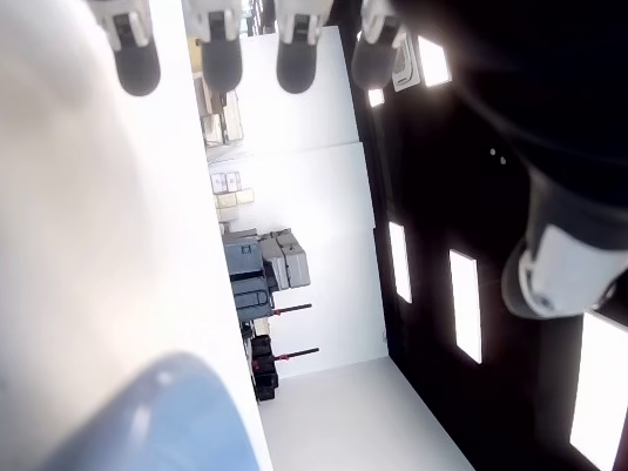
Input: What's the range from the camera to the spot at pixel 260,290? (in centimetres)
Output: Approximately 294.7 cm.
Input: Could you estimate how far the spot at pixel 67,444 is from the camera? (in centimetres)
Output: The spot at pixel 67,444 sits about 6.1 cm away.
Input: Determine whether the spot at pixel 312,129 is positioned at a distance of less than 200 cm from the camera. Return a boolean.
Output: false
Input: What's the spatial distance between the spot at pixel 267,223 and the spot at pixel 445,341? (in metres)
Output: 1.461 m
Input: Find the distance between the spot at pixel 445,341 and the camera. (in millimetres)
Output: 3125 mm, roughly.
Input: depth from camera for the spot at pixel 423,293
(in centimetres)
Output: Roughly 329.3 cm.
